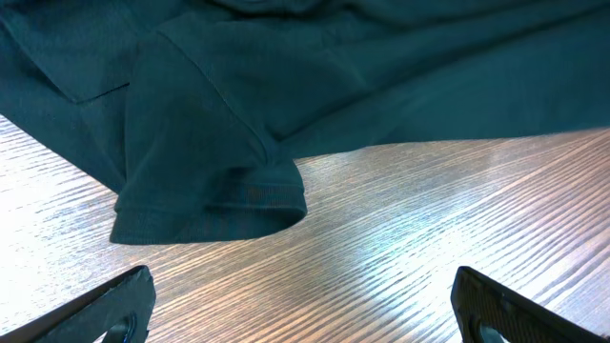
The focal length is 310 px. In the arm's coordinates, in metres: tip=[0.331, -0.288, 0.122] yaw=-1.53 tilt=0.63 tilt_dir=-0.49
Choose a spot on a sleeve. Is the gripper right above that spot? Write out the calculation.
Sleeve: pixel (214, 191)
Where the gripper would land: (241, 235)
Offset right in the image ≈ -0.019 m
Offset up in the image ≈ 0.029 m
Image right, in the arm's axes = (cos(yaw), sin(yaw)) = (cos(-1.53), sin(-1.53)) = (0.041, -0.999)
Image up, in the arm's axes = (-sin(yaw), cos(yaw)) = (0.999, 0.041)
Move = offset right × image right + offset up × image up = -0.019 × (0.041, -0.999) + 0.029 × (0.999, 0.041) = (0.028, 0.020) m
Target = tip + move = (0.331, -0.288) + (0.028, 0.020) = (0.359, -0.268) m
Length of the move = √(0.028² + 0.020²) = 0.034 m
Lined up (within 0.02 m)? 0.034 ≥ 0.02, so no
